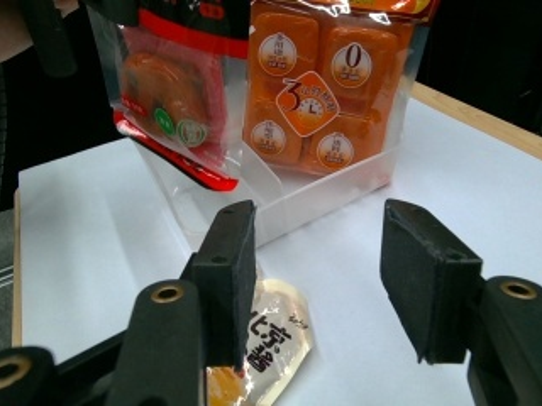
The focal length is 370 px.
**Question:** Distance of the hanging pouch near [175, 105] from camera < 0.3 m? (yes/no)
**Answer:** yes

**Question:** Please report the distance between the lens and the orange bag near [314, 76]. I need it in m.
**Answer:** The camera is 0.335 m from the orange bag near [314, 76].

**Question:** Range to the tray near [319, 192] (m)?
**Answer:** The tray near [319, 192] sits about 0.316 m away.

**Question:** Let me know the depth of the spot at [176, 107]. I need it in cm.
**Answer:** About 21.6 cm.

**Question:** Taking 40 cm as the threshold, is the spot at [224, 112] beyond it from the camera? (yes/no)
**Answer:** no

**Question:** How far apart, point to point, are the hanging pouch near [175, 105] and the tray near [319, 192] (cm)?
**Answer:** Just about 14.7 cm.

